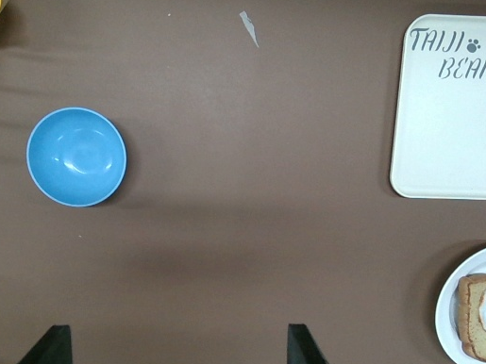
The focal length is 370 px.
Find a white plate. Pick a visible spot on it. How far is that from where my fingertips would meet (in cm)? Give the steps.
Where the fingertips would meet: pixel (181, 331), depth: about 16.4 cm
White plate: pixel (447, 154), depth: about 54.9 cm
Ahead = object depth - fingertip depth = 54.9 - 16.4 = 38.5 cm
Right of the fingertips: about 38.0 cm
Down from the fingertips: about -12.2 cm
Total distance = sqrt(ahead^2 + right^2 + down^2) = sqrt(38.5^2 + 38.0^2 + (-12.2)^2) = 55.5 cm
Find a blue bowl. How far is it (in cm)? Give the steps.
Pixel: (75, 149)
Opposite edges: (26, 157), (125, 157)
Size in the image = 125 - 26 = 99 px
Real size: about 13.3 cm
Depth = focal length * real size / size in the image = 370 * 13.3 / 99 = 49.7 cm
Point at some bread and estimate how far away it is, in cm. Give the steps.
Pixel: (482, 345)
Opposite edges: (480, 273), (480, 360)
Size in the image = 360 - 273 = 87 px
Real size: about 13.1 cm
Depth = focal length * real size / size in the image = 370 * 13.1 / 87 = 55.7 cm
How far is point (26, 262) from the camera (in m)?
0.565
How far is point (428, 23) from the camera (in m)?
0.521
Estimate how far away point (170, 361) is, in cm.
59.2
